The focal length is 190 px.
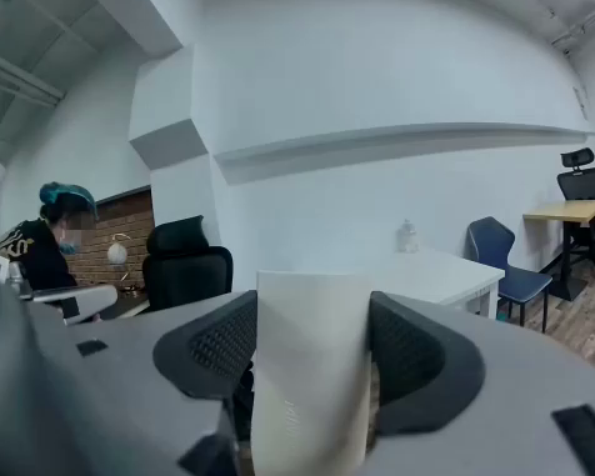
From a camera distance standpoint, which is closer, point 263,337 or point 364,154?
point 263,337

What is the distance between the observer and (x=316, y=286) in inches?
3.67

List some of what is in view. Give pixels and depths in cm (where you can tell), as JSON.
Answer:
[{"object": "white carton", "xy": [310, 412]}, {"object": "table", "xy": [446, 271], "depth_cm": 62.3}]

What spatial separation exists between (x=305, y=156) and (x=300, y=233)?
1.406ft

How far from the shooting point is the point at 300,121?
80.6 centimetres

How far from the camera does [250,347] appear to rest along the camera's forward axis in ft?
0.300

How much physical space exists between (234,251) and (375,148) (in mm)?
986

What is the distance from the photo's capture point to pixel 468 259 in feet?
3.282

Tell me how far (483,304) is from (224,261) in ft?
3.453

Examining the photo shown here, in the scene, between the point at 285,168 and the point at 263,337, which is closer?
the point at 263,337

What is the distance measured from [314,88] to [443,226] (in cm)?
111.4

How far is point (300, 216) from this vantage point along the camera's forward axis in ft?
3.406

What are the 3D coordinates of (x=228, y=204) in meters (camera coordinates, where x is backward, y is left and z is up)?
(-1.020, 0.389, 0.180)

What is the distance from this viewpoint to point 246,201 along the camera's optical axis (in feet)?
3.443

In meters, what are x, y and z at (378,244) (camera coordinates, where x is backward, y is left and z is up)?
(-1.030, -0.459, -0.045)

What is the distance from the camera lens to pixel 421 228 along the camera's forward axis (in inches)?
39.10

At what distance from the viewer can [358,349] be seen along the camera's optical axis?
9.0 cm

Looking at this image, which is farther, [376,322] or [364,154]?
[364,154]
